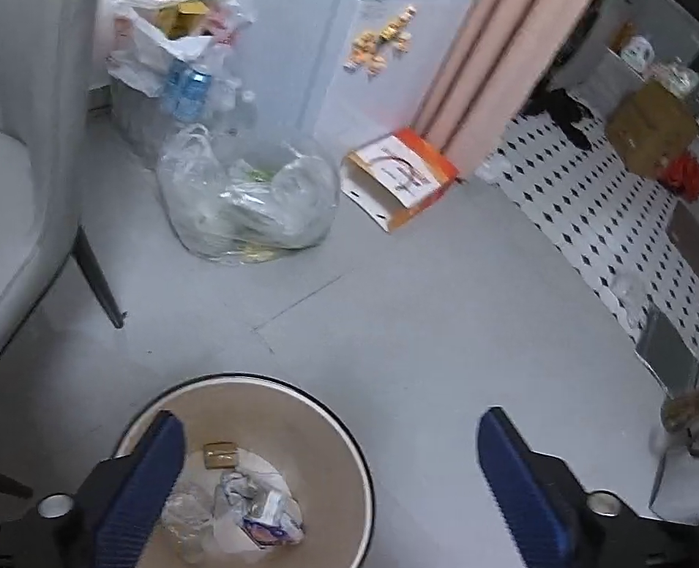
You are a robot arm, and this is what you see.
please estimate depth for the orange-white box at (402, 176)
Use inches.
44.1

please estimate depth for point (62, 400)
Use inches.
27.0

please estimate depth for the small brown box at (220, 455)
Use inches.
22.2

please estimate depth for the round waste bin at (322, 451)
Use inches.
18.0

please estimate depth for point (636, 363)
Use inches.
47.9

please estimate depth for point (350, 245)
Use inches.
42.9

